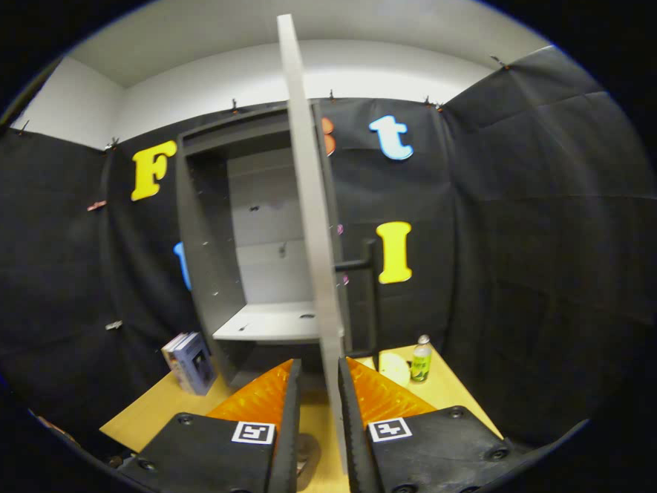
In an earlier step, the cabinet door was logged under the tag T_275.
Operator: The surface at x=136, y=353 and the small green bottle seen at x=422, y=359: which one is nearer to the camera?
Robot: small green bottle seen at x=422, y=359
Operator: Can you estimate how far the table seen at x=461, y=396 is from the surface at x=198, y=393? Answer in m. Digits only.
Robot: 0.83
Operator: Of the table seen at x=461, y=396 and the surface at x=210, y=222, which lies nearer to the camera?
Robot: table seen at x=461, y=396
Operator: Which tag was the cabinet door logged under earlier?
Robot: The cabinet door was logged under the tag T_275.
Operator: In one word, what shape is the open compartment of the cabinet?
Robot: Rectangular
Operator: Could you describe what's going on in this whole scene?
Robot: A gripper with orange pads is in front of an open grey cabinet standing on a wooden surface. Black cloth hangs around it with colourful letters attached. A bottle and some book-like items sit nearby.
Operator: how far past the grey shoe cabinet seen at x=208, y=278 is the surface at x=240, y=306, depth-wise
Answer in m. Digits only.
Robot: 0.18
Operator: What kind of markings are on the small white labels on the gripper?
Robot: Black-and-white square tag patterns
